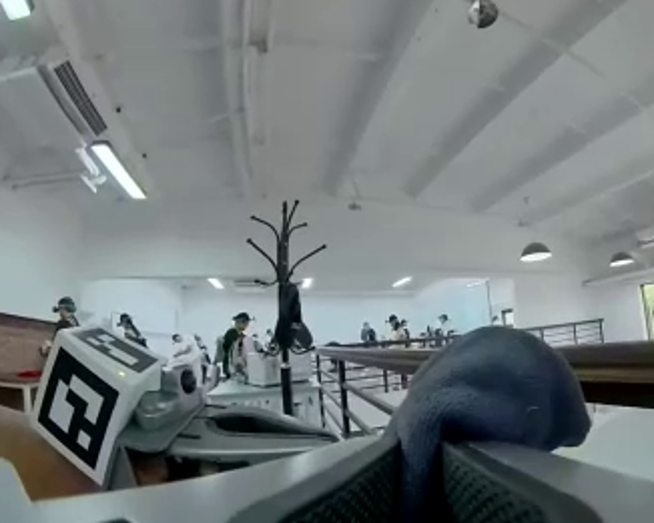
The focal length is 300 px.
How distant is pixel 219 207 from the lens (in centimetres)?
566.5

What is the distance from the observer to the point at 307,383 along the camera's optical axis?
102.32 inches

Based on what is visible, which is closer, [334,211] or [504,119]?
[504,119]

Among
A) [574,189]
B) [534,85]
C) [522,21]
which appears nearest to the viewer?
[522,21]

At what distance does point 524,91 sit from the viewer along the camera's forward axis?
3.02 metres

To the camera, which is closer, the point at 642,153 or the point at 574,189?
the point at 642,153

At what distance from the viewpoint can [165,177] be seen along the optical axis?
194.81 inches

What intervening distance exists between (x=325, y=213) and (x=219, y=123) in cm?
247.9

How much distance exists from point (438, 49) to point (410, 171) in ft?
8.22

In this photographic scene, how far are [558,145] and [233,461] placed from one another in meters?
5.74

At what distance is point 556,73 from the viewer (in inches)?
106.96

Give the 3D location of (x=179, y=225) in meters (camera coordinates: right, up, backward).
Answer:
(-2.721, 0.670, -5.654)

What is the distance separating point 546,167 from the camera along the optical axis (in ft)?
13.75

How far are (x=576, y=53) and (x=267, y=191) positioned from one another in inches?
200.08

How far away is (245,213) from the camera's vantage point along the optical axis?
5.69 metres

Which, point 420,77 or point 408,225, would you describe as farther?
point 408,225

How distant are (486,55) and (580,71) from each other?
4.165 ft

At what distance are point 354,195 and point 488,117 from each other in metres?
2.74

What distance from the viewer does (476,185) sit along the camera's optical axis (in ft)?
17.42

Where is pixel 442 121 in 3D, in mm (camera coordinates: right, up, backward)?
(1580, 2100, -4028)

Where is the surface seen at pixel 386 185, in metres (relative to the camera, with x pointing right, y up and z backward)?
(1.070, 1.455, -5.617)

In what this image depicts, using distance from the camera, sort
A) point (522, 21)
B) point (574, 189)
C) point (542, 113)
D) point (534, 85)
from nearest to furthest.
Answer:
point (522, 21) → point (534, 85) → point (542, 113) → point (574, 189)

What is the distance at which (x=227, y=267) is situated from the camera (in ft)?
18.80
